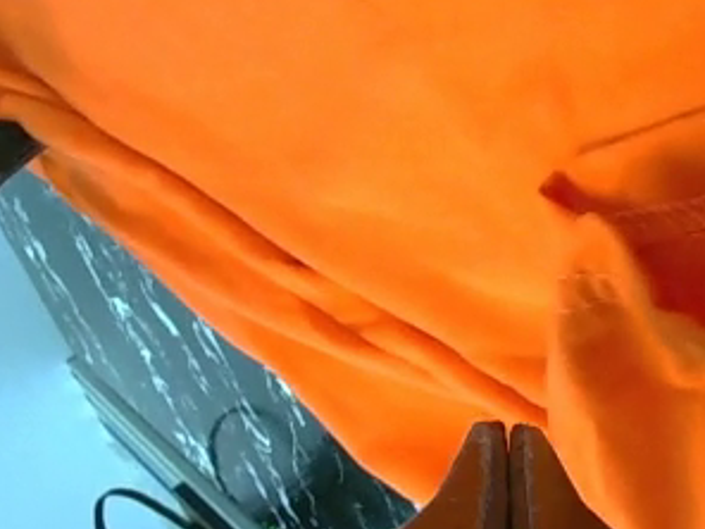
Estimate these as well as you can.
Which sits closer to the camera, the surface at (67, 308) or the surface at (568, 120), in this frame? Reply in plain English.

Of the surface at (67, 308) and the surface at (568, 120), the one in front from the camera's view is the surface at (568, 120).

Find which of the surface at (46, 120) and the surface at (465, 82) lies farther from the camera. Reply in plain English.

Between the surface at (46, 120) and the surface at (465, 82), the one lying at greater depth is the surface at (46, 120).

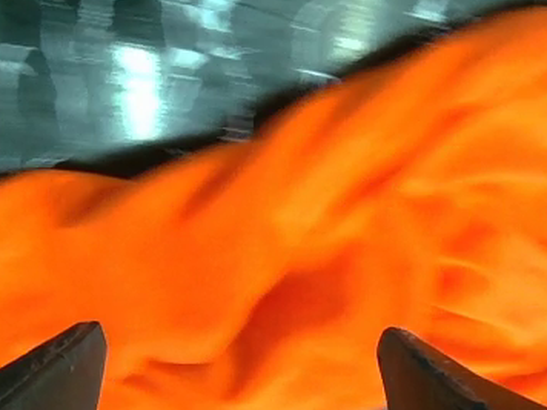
Which sits closer to the camera, the surface at (343, 149) or the surface at (40, 398), in this frame? Reply in plain English.

Of the surface at (343, 149) and the surface at (40, 398), the one in front from the camera's view is the surface at (40, 398).

Find which of the surface at (300, 380) and the surface at (112, 77) lies farther from the camera. Reply in plain English.

Between the surface at (300, 380) and the surface at (112, 77), the one lying at greater depth is the surface at (300, 380).

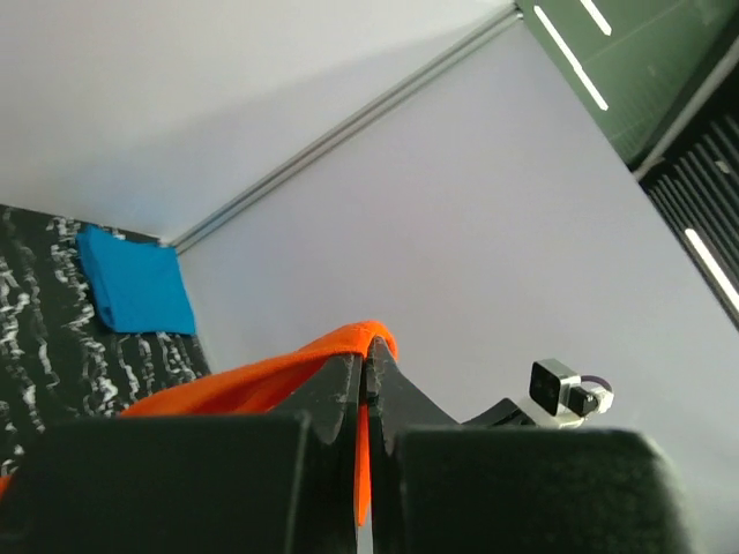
Which sits closer to the camera, the surface at (352, 40) or the surface at (534, 89), in this frame? Reply in plain English.

Of the surface at (352, 40) and the surface at (534, 89), the one in front from the camera's view is the surface at (352, 40).

